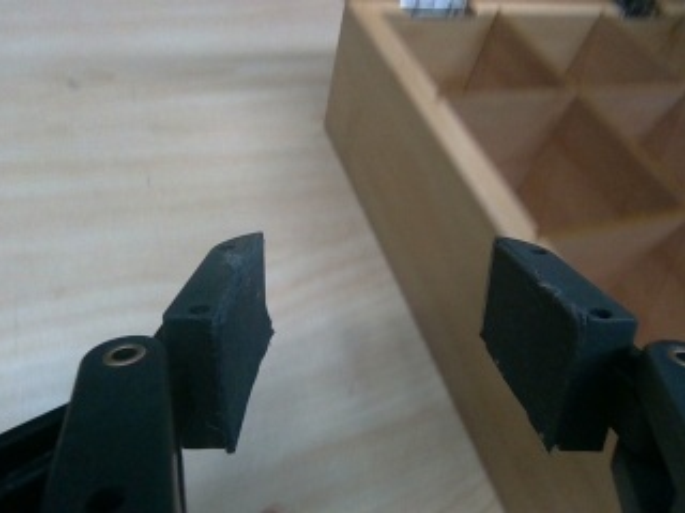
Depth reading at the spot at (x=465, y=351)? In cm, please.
16.9
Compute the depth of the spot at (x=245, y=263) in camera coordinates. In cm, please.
9.3
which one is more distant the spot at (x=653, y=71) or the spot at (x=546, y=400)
spot at (x=653, y=71)
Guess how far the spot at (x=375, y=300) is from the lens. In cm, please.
20.5
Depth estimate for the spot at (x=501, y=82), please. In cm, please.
23.7
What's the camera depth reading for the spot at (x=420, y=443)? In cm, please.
17.1
